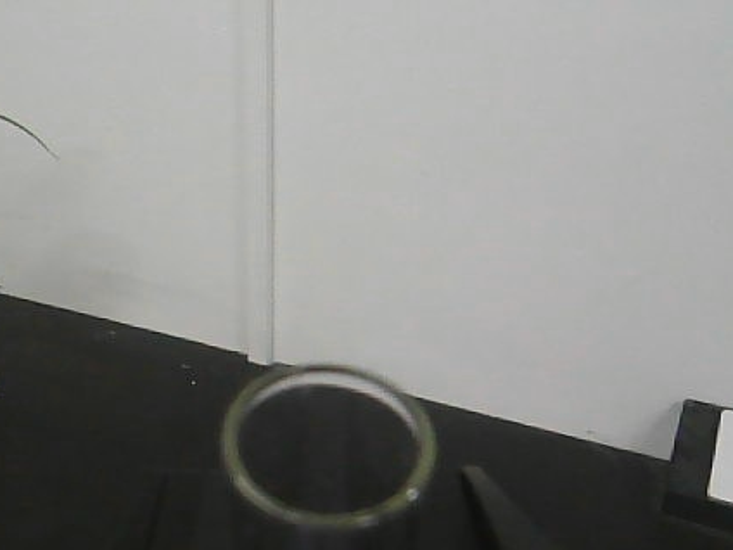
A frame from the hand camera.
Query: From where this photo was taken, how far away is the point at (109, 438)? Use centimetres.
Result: About 79.7 cm
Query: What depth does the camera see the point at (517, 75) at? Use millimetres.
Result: About 753 mm
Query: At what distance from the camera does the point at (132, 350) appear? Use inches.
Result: About 38.0 in
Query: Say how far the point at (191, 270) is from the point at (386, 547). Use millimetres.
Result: About 902 mm
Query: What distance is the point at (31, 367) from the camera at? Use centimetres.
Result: About 91.6 cm
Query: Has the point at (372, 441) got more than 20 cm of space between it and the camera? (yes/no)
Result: No
